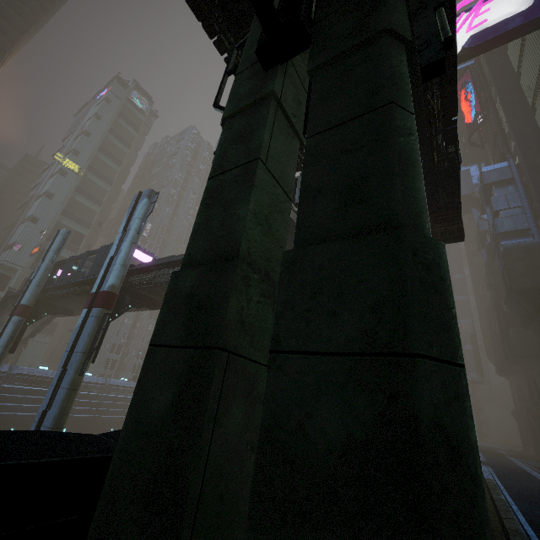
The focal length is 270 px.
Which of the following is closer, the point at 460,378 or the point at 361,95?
the point at 460,378

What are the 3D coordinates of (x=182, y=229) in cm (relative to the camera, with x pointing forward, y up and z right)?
(7462, 1108, -2414)

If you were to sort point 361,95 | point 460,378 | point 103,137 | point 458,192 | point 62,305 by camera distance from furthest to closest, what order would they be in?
point 103,137, point 62,305, point 458,192, point 361,95, point 460,378

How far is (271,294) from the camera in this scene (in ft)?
7.62

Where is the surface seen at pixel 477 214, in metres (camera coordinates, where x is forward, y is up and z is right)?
(49.06, 10.04, 37.64)

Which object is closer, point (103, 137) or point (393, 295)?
point (393, 295)

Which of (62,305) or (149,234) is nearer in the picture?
(62,305)

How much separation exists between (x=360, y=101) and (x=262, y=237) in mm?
1322

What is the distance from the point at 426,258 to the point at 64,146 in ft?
294

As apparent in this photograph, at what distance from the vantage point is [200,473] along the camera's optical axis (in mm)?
1486

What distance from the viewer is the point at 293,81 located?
336cm

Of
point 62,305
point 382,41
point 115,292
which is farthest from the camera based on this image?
point 62,305

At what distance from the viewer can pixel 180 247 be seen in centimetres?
7312

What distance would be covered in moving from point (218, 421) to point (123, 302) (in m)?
18.6

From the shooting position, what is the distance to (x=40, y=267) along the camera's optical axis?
1006 inches

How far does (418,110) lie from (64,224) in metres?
64.1

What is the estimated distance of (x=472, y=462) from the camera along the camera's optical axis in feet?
3.42

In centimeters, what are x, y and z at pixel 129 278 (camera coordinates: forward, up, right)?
(1808, -54, -941)

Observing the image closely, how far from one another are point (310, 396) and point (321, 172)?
1.52 m

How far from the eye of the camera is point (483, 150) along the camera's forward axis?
5138 cm

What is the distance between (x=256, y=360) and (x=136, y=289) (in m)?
18.8

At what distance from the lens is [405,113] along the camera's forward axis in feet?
6.37

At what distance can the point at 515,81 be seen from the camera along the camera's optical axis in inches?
1510
